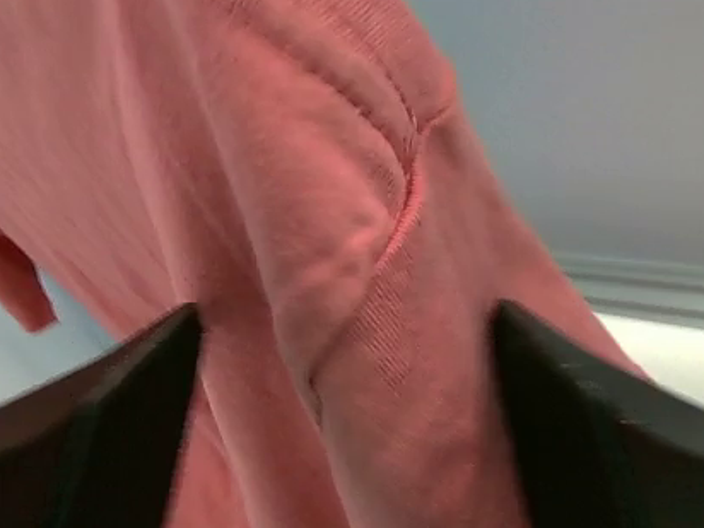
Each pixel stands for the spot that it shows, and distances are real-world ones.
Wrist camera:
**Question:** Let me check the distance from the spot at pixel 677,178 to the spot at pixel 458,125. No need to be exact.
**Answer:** about 52 centimeters

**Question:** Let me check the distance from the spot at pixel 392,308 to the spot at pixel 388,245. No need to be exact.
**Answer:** about 1 centimeter

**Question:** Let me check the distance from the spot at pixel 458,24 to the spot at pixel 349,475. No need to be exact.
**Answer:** about 53 centimeters

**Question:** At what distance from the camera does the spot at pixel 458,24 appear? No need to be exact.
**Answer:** about 58 centimeters

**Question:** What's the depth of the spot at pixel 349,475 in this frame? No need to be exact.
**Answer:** about 12 centimeters

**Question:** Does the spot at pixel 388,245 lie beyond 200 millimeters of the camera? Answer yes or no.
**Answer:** no

